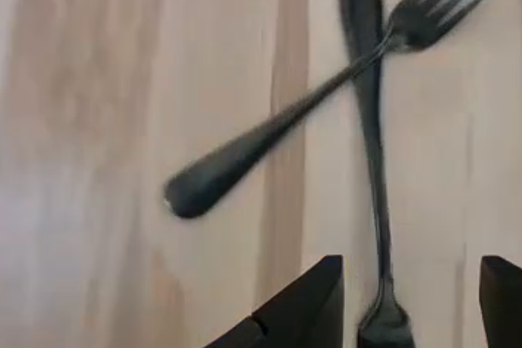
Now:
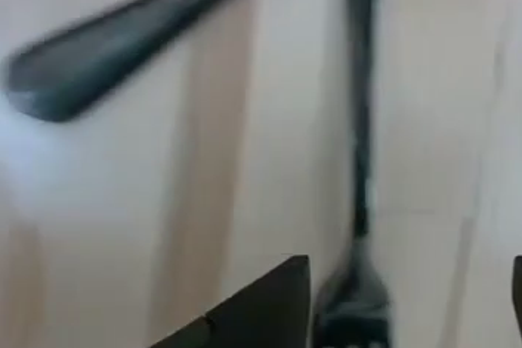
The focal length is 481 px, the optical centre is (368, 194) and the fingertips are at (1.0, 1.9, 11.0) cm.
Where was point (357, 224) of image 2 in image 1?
[381, 269]
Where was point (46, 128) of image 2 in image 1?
[186, 222]
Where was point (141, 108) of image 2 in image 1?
[241, 207]
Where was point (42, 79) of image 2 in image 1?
[184, 192]
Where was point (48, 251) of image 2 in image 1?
[188, 304]
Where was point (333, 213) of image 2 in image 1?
[366, 271]
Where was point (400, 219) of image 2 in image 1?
[411, 266]
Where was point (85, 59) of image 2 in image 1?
[212, 173]
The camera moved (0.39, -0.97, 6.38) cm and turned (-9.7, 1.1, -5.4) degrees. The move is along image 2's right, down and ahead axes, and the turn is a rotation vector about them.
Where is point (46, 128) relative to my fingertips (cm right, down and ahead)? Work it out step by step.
In image 1: (186, 222)
Lens distortion: small
Corrected for the turn = (186, 222) rotated by (9.7, -1.1, 5.4) degrees = (176, 122)
Parallax in x = 176 - 46 = 130 px
Pixels from centre = 176 - 368 = -192 px
Depth = (focal length * move right - pixels from centre * move ahead) / parallax = (481 * 0.39 - (-192) * 6.38) / 130 = (187.59 - (-1224.96)) / 130 = 1412.55 / 130 = 10.9 cm
Right of the camera = (x - centre x) * depth / focal length = (46 - 368) * 10.9 / 481 = -7.3 cm
Down from the camera = (y - centre y) * depth / focal length = (128 - 194) * 10.9 / 481 = -1.5 cm
Offset = (right, down, depth) - fingertips = (-7.3, -1.5, 10.9) - (1.0, 1.9, 11.0) = (-8.3, -3.4, -0.1) cm
Would the fingertips close on that exact spot? no
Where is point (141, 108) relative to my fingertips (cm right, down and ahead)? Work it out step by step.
In image 1: (241, 207)
Lens distortion: small
Corrected for the turn = (241, 207) rotated by (9.7, -1.1, 5.4) degrees = (233, 112)
Parallax in x = 233 - 141 = 92 px
Pixels from centre = 233 - 368 = -135 px
Depth = (focal length * move right - pixels from centre * move ahead) / parallax = (481 * 0.39 - (-135) * 6.38) / 92 = (187.59 - (-861.3)) / 92 = 1048.89 / 92 = 11.4 cm
Right of the camera = (x - centre x) * depth / focal length = (141 - 368) * 11.4 / 481 = -5.4 cm
Down from the camera = (y - centre y) * depth / focal length = (108 - 194) * 11.4 / 481 = -2.0 cm
Offset = (right, down, depth) - fingertips = (-5.4, -2.0, 11.4) - (1.0, 1.9, 11.0) = (-6.4, -3.9, 0.4) cm
Would the fingertips close on that exact spot? no
